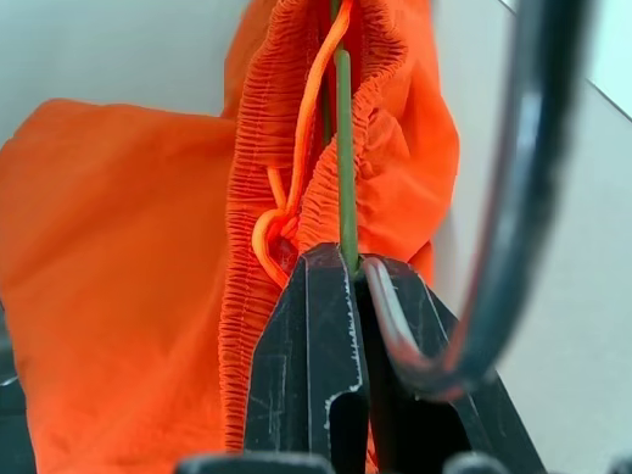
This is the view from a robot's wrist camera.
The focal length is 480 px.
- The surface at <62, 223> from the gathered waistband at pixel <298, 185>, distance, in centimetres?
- The Euclidean distance from the surface at <62, 223> to the gathered waistband at pixel <298, 185> measures 14.5 centimetres.
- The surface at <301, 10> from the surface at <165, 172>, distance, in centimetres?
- The Euclidean distance from the surface at <301, 10> to the surface at <165, 172> measures 12.7 centimetres.
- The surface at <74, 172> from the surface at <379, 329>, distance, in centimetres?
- The Euclidean distance from the surface at <74, 172> to the surface at <379, 329> measures 19.9 centimetres.
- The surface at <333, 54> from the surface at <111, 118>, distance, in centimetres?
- The Euclidean distance from the surface at <333, 54> to the surface at <111, 118> measures 16.9 centimetres.
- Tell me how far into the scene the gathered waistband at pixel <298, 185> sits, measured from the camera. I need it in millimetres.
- From the lens, the gathered waistband at pixel <298, 185> is about 118 millimetres away.
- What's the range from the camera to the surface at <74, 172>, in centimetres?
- Seen from the camera, the surface at <74, 172> lies at a depth of 22.1 centimetres.
